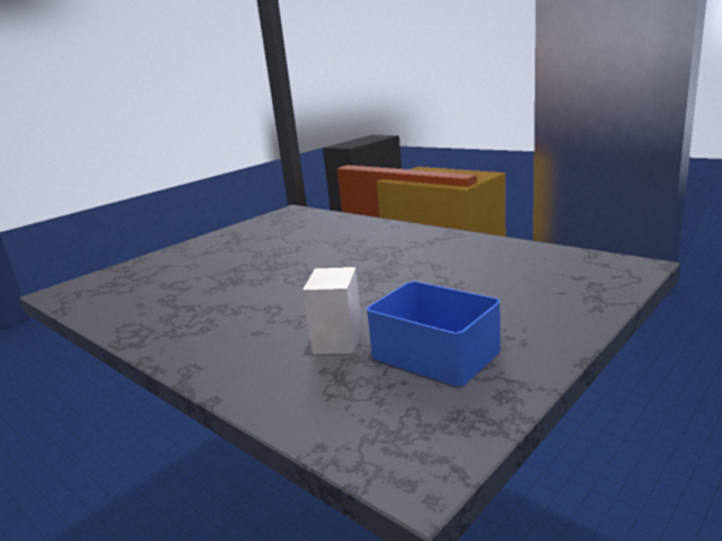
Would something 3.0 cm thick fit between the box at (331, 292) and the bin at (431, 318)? No.
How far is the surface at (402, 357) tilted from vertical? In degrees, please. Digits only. 0
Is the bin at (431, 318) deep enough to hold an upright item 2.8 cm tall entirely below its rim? Yes.
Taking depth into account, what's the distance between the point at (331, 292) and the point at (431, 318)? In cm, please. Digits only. 13.1
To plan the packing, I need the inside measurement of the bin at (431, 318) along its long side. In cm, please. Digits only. 11.5
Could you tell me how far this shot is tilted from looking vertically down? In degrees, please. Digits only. 69
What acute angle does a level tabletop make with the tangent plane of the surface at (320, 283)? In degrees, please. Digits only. 1
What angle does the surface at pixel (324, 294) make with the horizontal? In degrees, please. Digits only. 88
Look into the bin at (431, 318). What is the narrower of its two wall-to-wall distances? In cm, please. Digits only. 8.6
